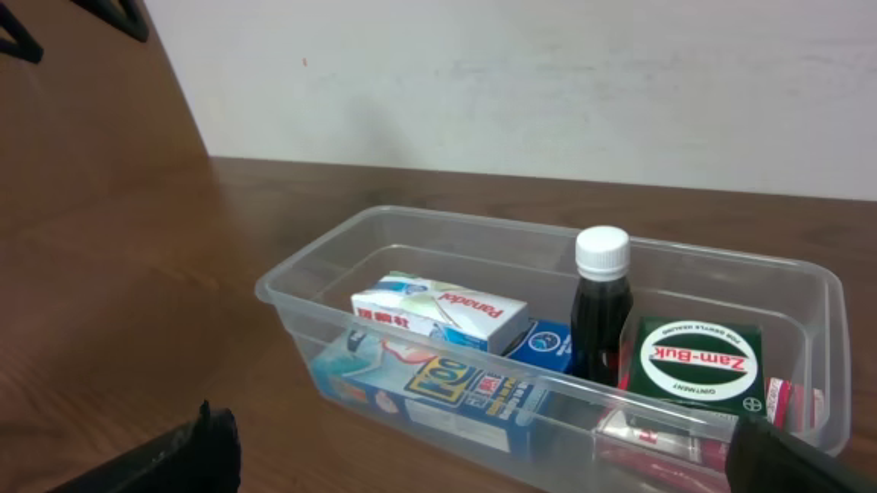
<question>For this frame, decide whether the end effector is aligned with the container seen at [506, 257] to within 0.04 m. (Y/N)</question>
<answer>N</answer>
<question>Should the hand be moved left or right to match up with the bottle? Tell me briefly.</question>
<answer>Right for the bottle.</answer>
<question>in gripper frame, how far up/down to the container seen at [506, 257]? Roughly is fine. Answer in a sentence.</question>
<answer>Go 0.07 m down.</answer>
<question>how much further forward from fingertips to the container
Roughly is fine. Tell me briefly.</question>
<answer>0.26 m forward.</answer>
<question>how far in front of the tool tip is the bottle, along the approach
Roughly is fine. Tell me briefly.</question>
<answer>0.18 m.</answer>
